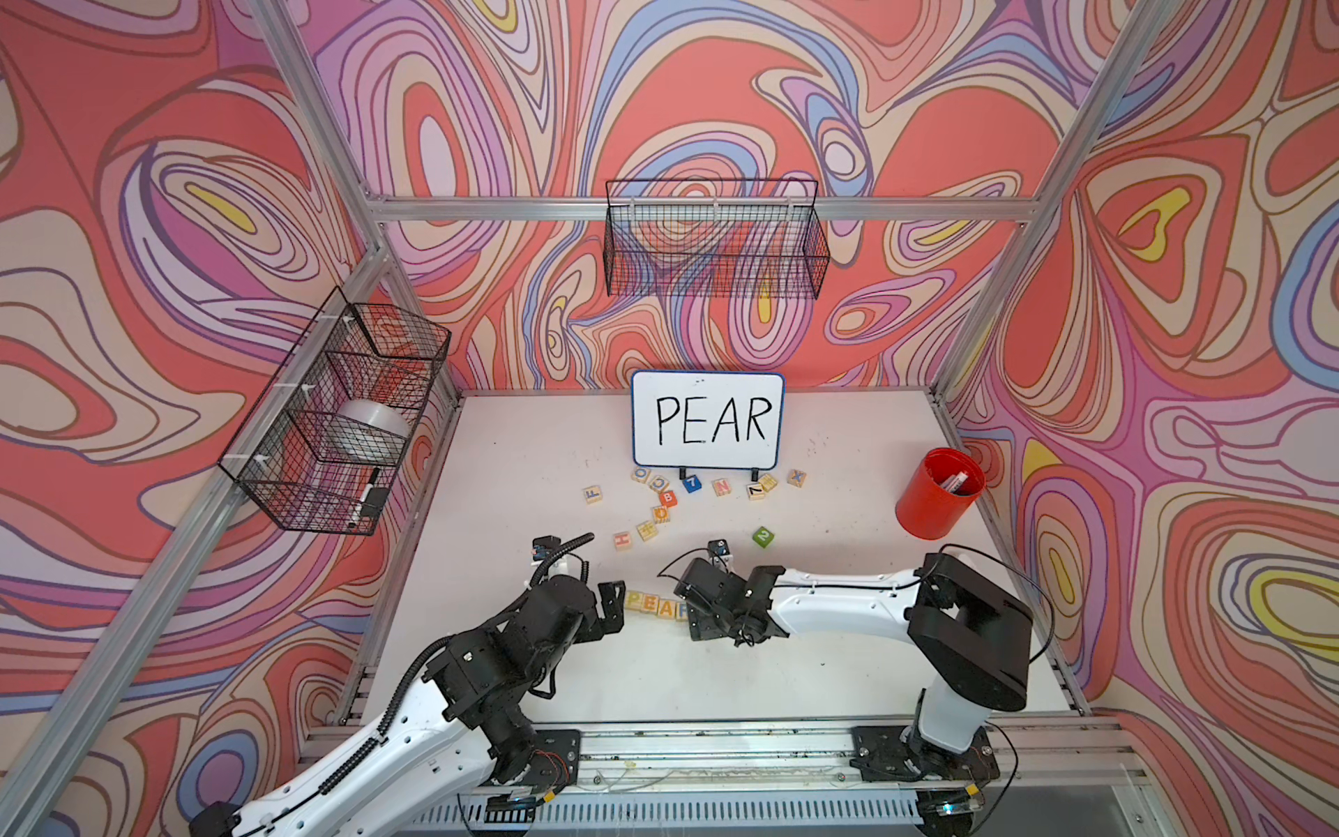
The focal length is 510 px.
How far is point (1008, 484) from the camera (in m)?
1.018
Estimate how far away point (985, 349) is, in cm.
110.3
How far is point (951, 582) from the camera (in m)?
0.477
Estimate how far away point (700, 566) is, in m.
0.695
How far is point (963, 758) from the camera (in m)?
0.629
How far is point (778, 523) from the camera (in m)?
1.012
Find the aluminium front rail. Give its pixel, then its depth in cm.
(725, 760), 76.6 cm
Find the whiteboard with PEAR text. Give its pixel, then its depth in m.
(682, 420), 1.024 m
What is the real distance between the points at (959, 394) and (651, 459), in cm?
74.9
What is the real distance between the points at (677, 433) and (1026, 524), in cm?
69.0
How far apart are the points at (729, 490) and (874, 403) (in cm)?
47.6
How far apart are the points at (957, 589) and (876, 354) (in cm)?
82.4
